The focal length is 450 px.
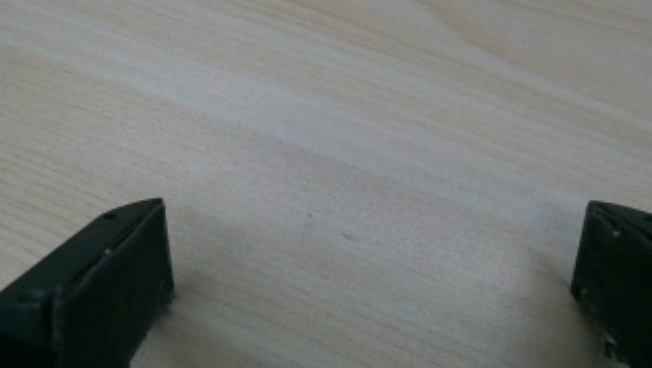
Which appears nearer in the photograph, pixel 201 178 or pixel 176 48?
pixel 201 178

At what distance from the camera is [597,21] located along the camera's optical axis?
0.465ft

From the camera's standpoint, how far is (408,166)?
117 millimetres

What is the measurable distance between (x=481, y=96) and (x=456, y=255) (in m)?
0.05

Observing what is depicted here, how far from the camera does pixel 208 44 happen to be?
0.452 feet

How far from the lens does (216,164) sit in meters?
0.12

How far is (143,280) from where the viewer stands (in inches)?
3.07

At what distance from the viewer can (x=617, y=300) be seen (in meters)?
0.08

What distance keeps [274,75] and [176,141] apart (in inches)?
1.33

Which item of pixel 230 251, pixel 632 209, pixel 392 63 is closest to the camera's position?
pixel 632 209

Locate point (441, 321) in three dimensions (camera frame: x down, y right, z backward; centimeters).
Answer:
(3.1, 2.6, -9.9)

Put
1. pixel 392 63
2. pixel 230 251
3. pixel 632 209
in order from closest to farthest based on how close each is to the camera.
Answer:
pixel 632 209 → pixel 230 251 → pixel 392 63

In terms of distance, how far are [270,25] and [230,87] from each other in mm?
26

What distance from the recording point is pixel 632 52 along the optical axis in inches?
5.34

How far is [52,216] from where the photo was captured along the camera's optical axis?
0.11 metres

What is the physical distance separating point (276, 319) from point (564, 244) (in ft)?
0.23

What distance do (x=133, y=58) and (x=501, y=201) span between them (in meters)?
0.11

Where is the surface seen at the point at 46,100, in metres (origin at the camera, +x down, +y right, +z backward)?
(-0.024, -0.079, -0.128)

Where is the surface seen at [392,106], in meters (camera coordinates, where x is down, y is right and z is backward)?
(-0.022, 0.019, -0.126)

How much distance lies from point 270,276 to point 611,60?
119 mm

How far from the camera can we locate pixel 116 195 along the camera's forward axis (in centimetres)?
11.4

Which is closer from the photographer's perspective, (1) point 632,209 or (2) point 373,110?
(1) point 632,209

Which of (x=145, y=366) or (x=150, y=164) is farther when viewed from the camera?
(x=150, y=164)
